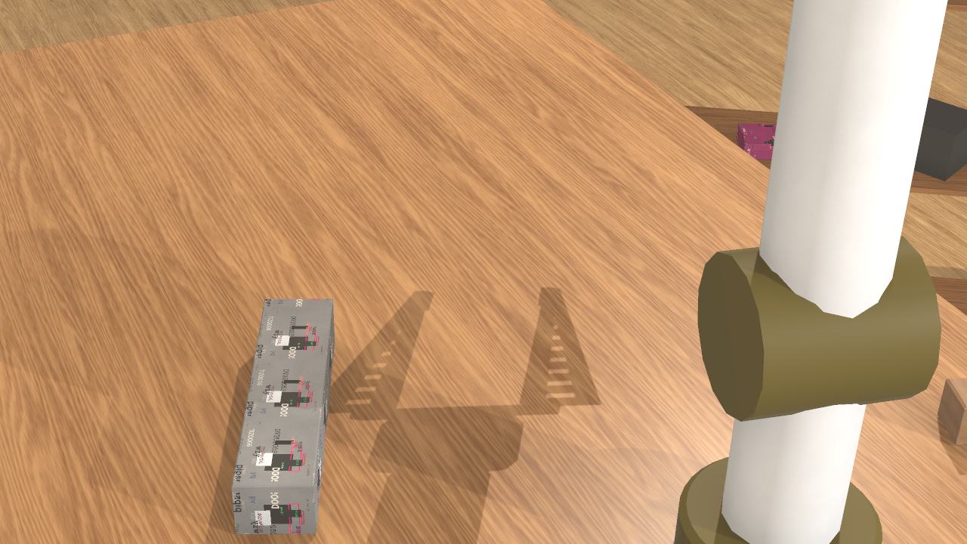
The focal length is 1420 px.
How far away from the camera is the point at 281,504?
807mm

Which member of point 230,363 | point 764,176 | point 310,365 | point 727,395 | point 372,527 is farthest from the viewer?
point 764,176

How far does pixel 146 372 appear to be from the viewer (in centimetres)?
94.7

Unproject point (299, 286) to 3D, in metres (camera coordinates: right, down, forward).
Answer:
(-0.134, 0.011, 1.038)

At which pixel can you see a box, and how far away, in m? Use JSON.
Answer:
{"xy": [285, 419], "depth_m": 0.849}

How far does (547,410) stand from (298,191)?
0.34 m

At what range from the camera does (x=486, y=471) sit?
34.28 inches

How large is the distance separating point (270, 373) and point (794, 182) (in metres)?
0.37

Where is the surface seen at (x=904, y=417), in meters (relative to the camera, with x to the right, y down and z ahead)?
(0.274, 0.094, 0.924)

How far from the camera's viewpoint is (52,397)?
0.92 meters

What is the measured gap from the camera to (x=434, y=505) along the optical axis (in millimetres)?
843

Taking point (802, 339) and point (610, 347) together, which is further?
point (610, 347)

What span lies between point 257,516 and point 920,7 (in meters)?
0.45

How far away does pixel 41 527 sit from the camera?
820mm

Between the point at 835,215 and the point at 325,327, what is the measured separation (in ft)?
1.27

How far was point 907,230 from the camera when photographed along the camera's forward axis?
2.79m

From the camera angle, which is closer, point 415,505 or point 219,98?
point 415,505

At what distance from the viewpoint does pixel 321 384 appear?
0.88m
